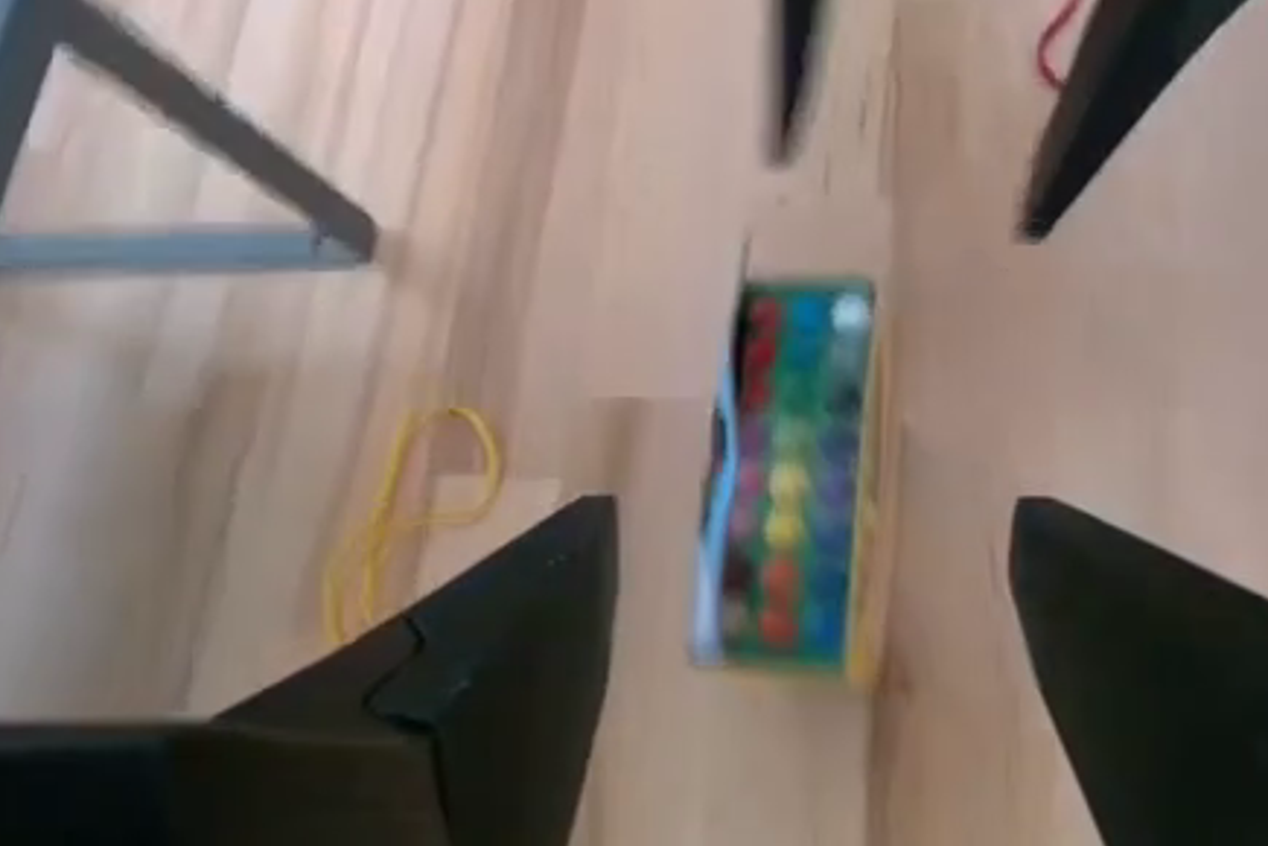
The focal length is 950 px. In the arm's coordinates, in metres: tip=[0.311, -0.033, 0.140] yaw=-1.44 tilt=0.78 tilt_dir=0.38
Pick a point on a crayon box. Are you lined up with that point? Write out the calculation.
Crayon box: pixel (788, 479)
Where the gripper would land if it went straight down: (917, 679)
Error right in the picture ≈ -0.014 m
Error up in the picture ≈ 0.024 m
Picture right, in the arm's axes = (cos(yaw), sin(yaw)) = (cos(-1.44), sin(-1.44)) = (0.130, -0.991)
Picture up, in the arm's axes = (-sin(yaw), cos(yaw)) = (0.991, 0.130)
Move = error right × picture right + error up × picture up = -0.014 × (0.130, -0.991) + 0.024 × (0.991, 0.130) = (0.022, 0.017) m
New position = tip + move = (0.311, -0.033) + (0.022, 0.017) = (0.333, -0.016) m
Distance to move = √(0.022² + 0.017²) = 0.028 m
Lined up (within 0.02 m)? 0.028 ≥ 0.02, so no
